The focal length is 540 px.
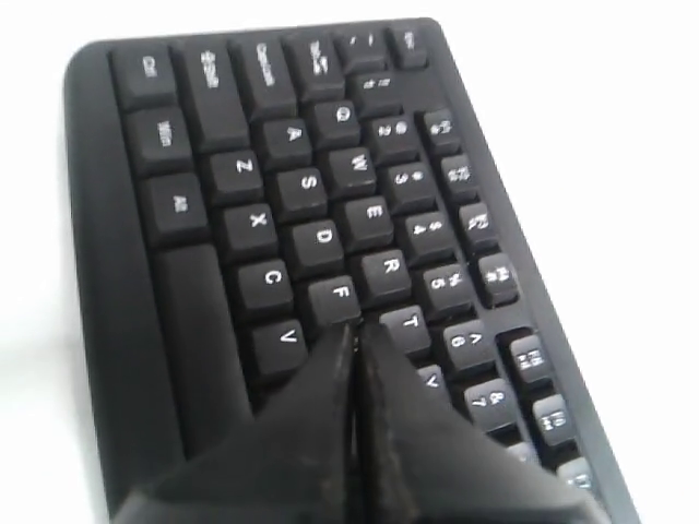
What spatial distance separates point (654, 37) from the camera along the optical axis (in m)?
0.283

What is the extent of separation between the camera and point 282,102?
183 millimetres

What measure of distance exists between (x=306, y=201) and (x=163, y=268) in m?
0.048

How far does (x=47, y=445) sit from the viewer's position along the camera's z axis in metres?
0.149

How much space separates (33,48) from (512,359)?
0.629 feet

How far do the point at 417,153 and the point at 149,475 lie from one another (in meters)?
0.130

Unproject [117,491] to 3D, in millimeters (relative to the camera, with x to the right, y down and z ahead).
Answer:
(-59, 65, 140)

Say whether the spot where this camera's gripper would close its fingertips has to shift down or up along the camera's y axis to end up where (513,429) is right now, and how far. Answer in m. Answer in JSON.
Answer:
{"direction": "down", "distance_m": 0.024}

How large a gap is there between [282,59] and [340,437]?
0.491 ft

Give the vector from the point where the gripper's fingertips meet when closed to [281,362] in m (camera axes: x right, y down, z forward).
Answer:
(-0.021, 0.001, 0.033)

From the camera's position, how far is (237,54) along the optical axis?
18.7cm

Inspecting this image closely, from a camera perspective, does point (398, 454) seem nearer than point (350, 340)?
Yes

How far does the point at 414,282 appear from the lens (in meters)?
0.175

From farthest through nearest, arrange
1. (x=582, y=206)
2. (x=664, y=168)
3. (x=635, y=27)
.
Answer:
(x=635, y=27) > (x=664, y=168) > (x=582, y=206)

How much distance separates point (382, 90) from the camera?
0.644 feet

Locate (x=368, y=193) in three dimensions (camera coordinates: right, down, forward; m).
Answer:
(0.007, -0.016, 0.182)

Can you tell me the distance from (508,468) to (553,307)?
0.133m

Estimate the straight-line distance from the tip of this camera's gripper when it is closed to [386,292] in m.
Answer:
0.052

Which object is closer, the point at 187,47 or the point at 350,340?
the point at 350,340

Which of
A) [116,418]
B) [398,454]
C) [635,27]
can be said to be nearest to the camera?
[398,454]

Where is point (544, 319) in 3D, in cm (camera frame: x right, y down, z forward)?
(6.6, 2.7, 18.2)

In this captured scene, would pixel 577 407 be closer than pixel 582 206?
Yes

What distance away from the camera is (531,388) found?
17.1 centimetres

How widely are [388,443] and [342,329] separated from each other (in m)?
0.045

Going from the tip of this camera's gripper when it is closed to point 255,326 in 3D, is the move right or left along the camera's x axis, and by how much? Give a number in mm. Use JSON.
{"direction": "left", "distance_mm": 29}

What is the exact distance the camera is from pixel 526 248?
0.624 ft

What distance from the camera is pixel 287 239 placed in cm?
16.7
